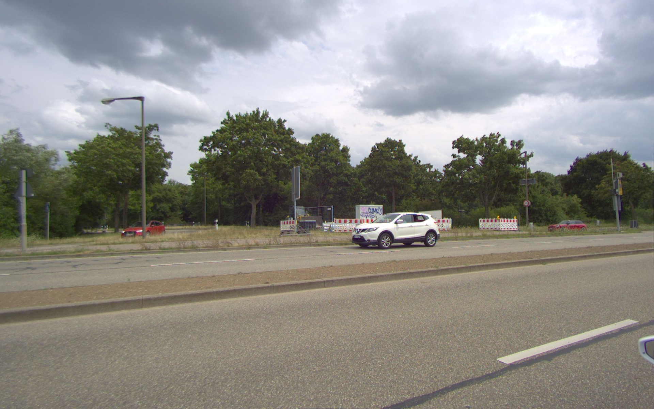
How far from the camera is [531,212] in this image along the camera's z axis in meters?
47.3

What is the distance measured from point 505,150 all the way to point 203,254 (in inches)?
1531

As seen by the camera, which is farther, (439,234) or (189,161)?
(189,161)

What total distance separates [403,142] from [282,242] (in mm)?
34777

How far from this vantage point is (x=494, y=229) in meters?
28.1

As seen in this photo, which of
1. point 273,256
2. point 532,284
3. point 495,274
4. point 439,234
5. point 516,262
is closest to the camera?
point 532,284

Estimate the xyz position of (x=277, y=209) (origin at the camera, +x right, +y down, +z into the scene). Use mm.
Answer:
(-8856, 377, 57309)

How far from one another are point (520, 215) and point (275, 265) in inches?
1878

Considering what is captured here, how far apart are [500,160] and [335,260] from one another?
38.1 meters

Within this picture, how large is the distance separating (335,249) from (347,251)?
1100 mm

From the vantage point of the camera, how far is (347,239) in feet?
56.9

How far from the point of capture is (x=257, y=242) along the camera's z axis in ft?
49.7

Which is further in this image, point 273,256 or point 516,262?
point 273,256

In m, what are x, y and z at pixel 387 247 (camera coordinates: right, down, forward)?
(2.32, 1.58, 13.53)

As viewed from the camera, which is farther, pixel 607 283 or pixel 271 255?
pixel 271 255

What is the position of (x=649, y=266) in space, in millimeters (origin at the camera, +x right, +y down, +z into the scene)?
(8503, 1526, 8902)

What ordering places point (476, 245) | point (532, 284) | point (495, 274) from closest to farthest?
1. point (532, 284)
2. point (495, 274)
3. point (476, 245)

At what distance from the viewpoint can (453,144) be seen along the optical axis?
142ft

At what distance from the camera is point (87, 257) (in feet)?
36.0

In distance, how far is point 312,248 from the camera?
43.4 feet

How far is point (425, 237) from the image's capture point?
15.6 meters

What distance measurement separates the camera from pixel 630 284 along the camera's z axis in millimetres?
6788

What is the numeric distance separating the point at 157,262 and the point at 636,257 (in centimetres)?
1456
